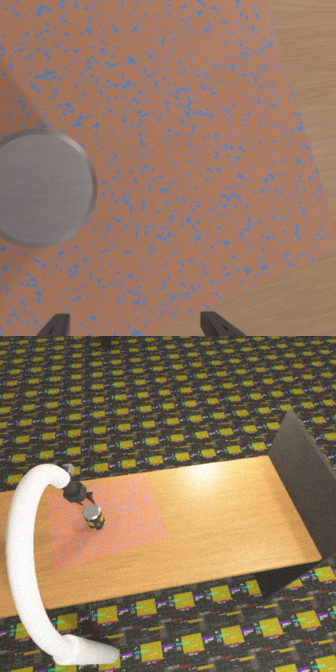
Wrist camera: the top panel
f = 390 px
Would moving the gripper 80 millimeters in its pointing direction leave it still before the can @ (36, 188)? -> Yep
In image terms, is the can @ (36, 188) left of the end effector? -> Yep
